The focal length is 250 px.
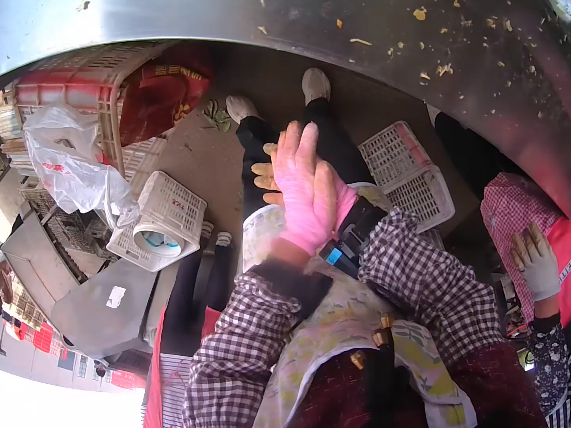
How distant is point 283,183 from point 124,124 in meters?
0.62

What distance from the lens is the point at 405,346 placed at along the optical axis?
0.610 ft

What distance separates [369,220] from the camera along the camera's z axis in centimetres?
30.1

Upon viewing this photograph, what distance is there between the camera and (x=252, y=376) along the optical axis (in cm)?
24.4

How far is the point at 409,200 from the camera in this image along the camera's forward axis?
3.419ft

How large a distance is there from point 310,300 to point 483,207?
1.719 ft

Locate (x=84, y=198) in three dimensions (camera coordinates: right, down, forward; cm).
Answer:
(-41.7, -3.7, 38.3)

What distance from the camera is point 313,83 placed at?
0.75 metres

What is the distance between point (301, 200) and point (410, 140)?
27.34 inches

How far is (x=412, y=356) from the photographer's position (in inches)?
6.85

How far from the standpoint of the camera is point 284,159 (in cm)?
32.7

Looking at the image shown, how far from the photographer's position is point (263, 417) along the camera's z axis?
0.515 ft

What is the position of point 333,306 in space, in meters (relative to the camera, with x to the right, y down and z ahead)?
(0.065, 0.124, 0.310)

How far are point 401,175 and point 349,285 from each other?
0.57m

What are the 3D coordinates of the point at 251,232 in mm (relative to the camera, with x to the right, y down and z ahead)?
(-78, 42, 553)

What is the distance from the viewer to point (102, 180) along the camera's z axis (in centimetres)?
38.9

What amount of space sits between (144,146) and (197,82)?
251 millimetres

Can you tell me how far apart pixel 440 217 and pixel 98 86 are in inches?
45.97
